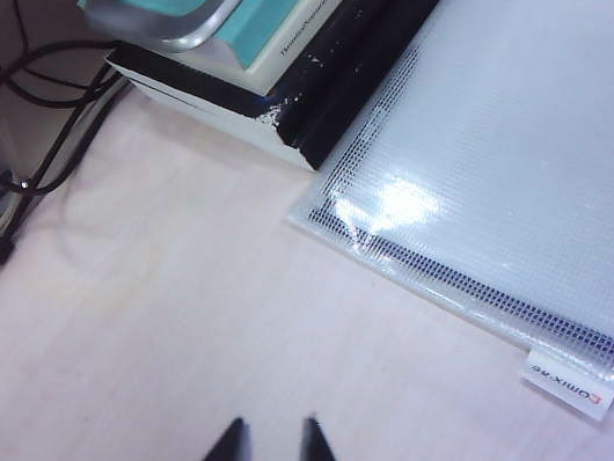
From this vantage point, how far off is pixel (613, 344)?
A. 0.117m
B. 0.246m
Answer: B
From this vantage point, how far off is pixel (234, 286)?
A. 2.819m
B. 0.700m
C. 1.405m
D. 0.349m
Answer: D
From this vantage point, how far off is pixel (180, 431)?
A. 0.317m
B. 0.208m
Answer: A
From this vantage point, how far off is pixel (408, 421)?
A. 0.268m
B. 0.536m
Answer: A
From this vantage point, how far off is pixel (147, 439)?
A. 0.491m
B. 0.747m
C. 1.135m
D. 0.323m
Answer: D
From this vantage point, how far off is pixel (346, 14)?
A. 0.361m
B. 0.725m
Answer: A
